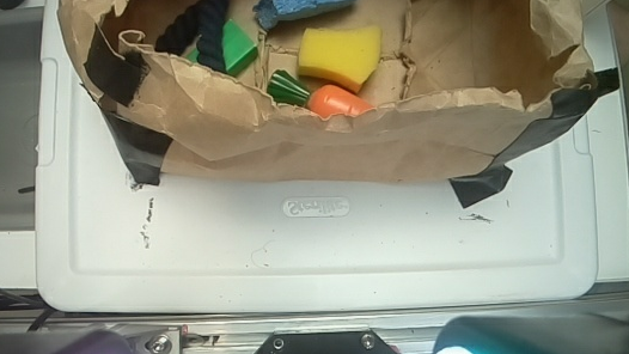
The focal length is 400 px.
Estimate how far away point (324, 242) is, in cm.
28.0
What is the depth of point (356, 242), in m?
0.28
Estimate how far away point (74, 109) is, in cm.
29.1
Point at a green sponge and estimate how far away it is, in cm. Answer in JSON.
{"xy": [239, 49], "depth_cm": 27.2}
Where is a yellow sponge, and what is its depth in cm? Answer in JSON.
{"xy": [341, 55], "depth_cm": 26.0}
